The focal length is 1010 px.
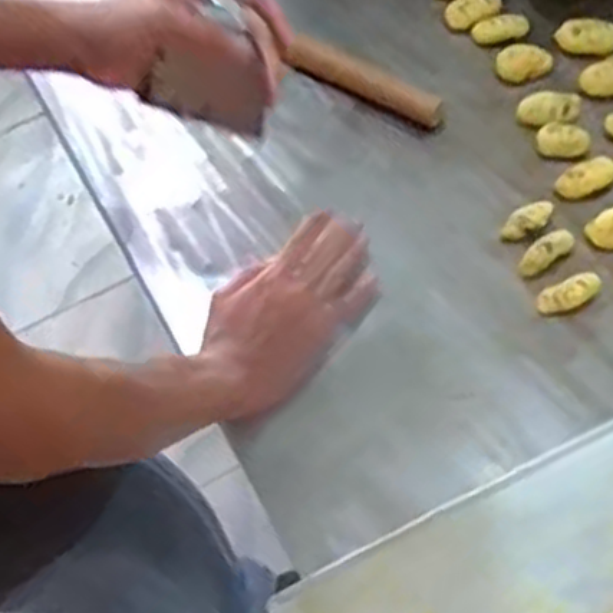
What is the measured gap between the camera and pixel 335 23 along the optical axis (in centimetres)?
101.3

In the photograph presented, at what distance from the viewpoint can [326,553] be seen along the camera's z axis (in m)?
0.733

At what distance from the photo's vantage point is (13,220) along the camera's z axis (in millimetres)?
1930

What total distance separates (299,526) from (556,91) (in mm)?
459

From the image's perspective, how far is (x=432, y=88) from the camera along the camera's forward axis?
0.931 m

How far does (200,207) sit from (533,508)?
1.289ft

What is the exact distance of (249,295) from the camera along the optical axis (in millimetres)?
809

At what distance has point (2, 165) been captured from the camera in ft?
6.420

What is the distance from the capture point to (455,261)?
2.855 feet

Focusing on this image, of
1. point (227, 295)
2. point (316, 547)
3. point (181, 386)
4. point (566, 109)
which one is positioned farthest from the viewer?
point (566, 109)

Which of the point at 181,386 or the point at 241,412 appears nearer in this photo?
the point at 181,386

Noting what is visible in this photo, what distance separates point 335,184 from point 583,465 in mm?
334

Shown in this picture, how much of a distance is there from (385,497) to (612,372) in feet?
0.708

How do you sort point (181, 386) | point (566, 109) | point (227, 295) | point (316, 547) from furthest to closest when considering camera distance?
point (566, 109) → point (227, 295) → point (316, 547) → point (181, 386)

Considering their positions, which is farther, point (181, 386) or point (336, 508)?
point (336, 508)

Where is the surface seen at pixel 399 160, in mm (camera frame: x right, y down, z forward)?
(84, -128, 910)

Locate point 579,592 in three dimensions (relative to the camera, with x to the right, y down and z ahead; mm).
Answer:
(196, 206, 693)

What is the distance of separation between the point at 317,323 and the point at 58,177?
1.186m

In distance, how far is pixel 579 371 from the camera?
0.805m

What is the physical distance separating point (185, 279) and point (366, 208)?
172 millimetres

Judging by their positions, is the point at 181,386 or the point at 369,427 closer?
the point at 181,386

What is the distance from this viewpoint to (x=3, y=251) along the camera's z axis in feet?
6.297

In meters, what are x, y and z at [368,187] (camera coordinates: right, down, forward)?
(0.056, -0.104, 0.904)
